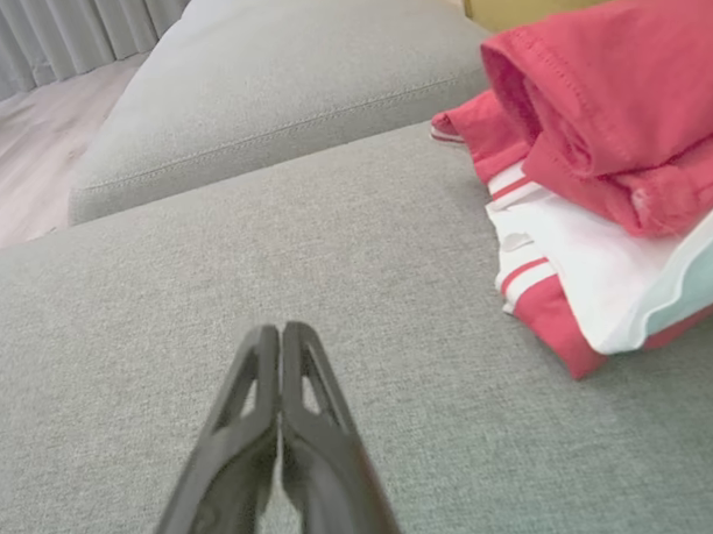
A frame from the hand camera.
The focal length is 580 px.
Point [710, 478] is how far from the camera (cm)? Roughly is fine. Close to 16 cm.
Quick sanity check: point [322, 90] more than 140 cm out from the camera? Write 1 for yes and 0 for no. 0
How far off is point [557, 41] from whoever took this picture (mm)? Roughly 219 mm from the viewpoint.
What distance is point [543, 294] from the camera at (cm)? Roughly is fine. Maybe 20 cm.
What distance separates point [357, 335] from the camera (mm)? The depth is 227 mm.
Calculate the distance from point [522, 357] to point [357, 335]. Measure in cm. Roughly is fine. The distance is about 6 cm.
